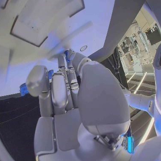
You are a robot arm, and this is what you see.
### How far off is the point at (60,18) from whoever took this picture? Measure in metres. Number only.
0.044

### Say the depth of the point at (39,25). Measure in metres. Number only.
0.035

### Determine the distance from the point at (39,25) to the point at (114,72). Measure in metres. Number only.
0.747

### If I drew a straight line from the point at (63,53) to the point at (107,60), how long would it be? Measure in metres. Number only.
0.636

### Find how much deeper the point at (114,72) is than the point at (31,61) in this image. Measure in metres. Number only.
0.536

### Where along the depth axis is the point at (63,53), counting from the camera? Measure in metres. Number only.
0.125

